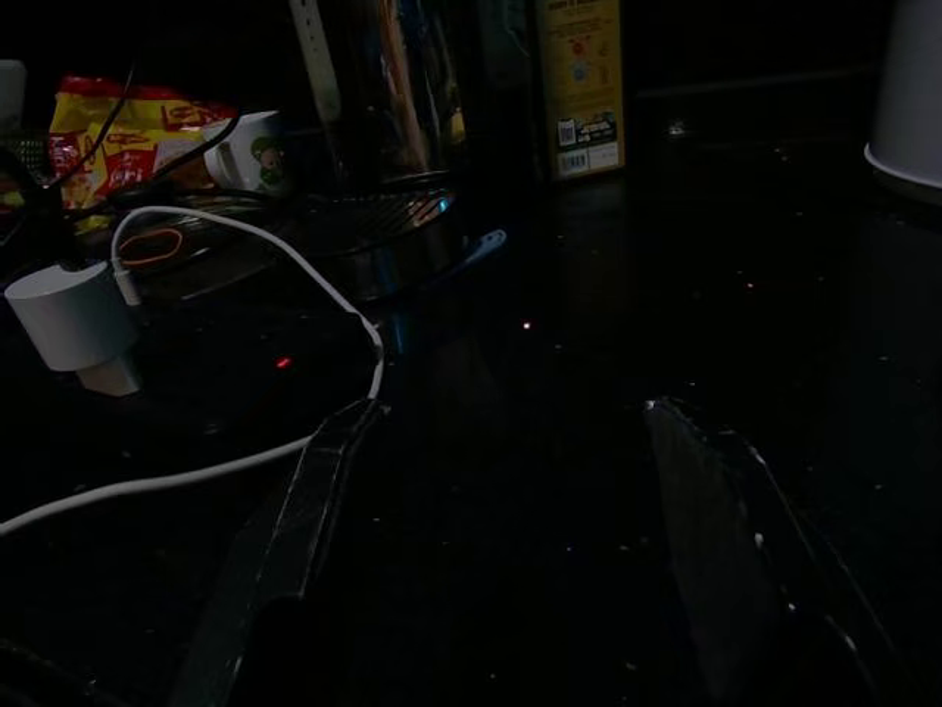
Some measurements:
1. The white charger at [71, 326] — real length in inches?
2.2
